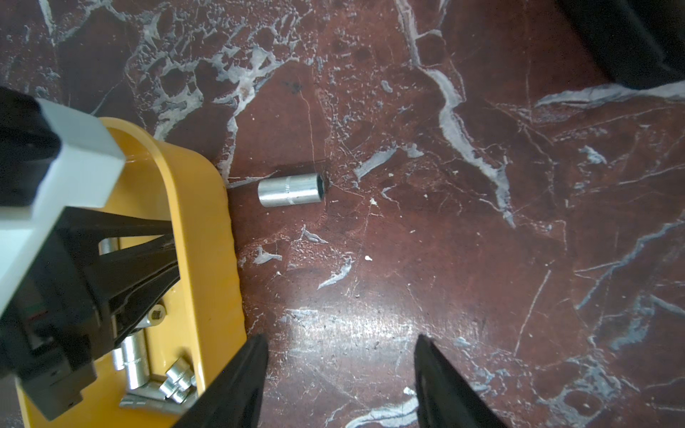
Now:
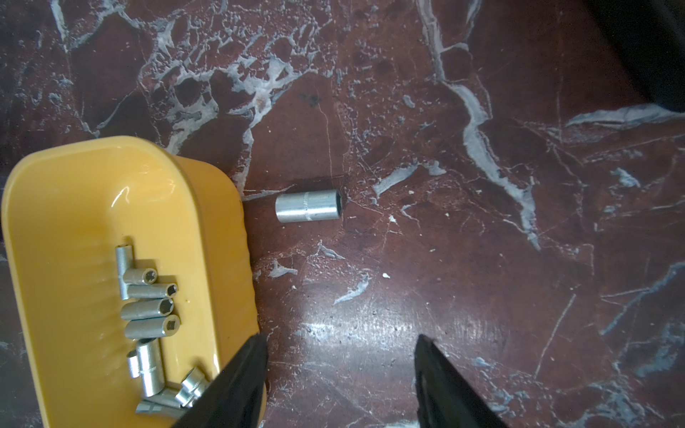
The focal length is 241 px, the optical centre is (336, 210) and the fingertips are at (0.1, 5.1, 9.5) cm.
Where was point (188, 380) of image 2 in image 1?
[172, 370]
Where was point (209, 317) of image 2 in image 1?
[190, 305]
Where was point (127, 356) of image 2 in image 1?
[111, 349]
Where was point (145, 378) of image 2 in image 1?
[129, 371]
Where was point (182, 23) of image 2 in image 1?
[168, 16]
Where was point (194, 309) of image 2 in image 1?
[179, 299]
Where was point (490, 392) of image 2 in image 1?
[472, 372]
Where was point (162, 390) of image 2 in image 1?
[147, 382]
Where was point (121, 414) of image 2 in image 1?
[105, 409]
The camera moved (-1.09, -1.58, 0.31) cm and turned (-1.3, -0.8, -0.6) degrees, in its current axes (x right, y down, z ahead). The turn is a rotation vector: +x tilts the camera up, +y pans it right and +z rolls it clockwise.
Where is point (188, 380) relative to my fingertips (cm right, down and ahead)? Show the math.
Match in image 1: (172, 370)
Lens distortion: small
Without the rotation = (172, 370) rotated by (1.3, 0.8, 0.6) degrees = (178, 359)
Shift in y = 359 - 380 = -21 px
Pixels from centre = 359 - 210 = 149 px
Depth = (focal length * move down - pixels from centre * move ahead) / shift = (241 * (-1.58) - 149 * 0.31) / (-21) = (-380.78 - 46.19) / (-21) = -426.97 / (-21) = 20.3 cm
Right of the camera ~ -12.5 cm
Down from the camera ~ 13.4 cm
Offset = (right, down, depth) - fingertips = (-12.5, 13.4, 20.3) - (0.1, 5.1, 9.5) = (-12.6, 8.3, 10.8) cm
If I closed now, would that point be between the fingertips? no
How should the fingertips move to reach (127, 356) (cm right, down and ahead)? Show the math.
Match in image 1: (111, 349)
Lens distortion: small
Without the rotation = (111, 349) rotated by (1.3, 0.8, 0.6) degrees = (119, 338)
Shift in y = 338 - 356 = -18 px
Pixels from centre = 338 - 210 = 128 px
Depth = (focal length * move down - pixels from centre * move ahead) / shift = (241 * (-1.58) - 128 * 0.31) / (-18) = (-380.78 - 39.68) / (-18) = -420.46 / (-18) = 23.4 cm
Right of the camera ~ -20.4 cm
Down from the camera ~ 13.3 cm
Offset = (right, down, depth) - fingertips = (-20.4, 13.3, 23.4) - (0.1, 5.1, 9.5) = (-20.5, 8.2, 13.9) cm
If I closed now, would that point be between the fingertips? no
